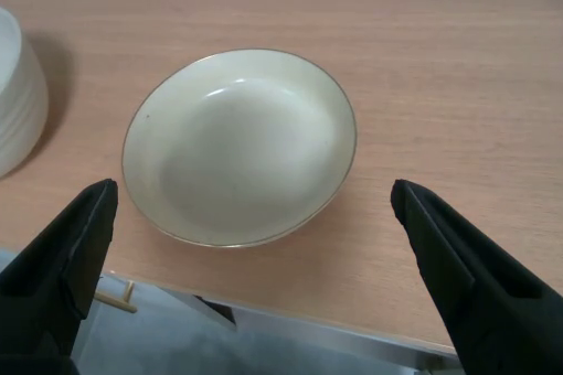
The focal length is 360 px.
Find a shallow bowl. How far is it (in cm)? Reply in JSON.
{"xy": [237, 143], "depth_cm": 25.3}
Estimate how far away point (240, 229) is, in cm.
22.1
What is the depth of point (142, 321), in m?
0.999
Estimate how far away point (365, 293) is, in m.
0.193
